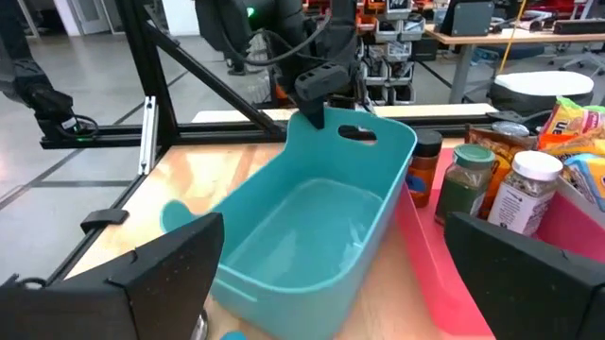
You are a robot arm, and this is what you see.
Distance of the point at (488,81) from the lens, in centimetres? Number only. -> 279.7
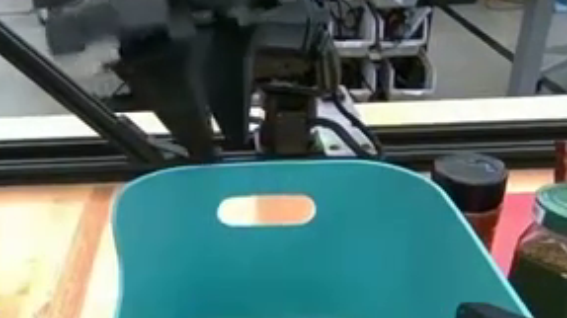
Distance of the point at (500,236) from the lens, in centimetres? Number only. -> 47.1
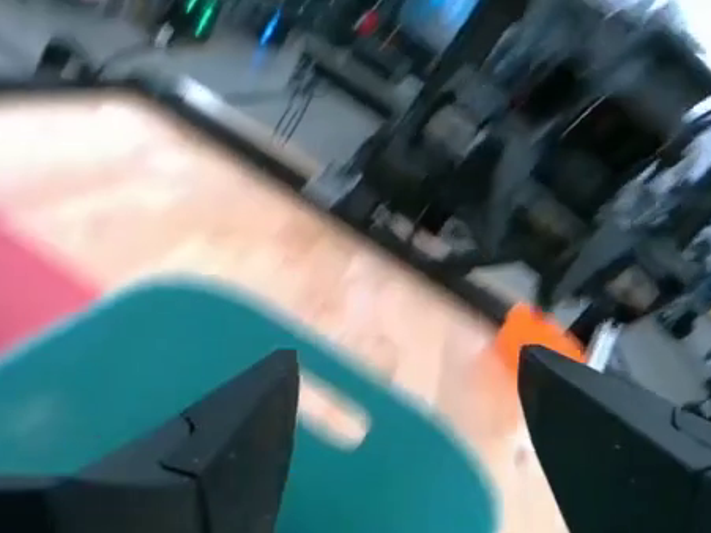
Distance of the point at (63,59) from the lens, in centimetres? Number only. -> 64.9
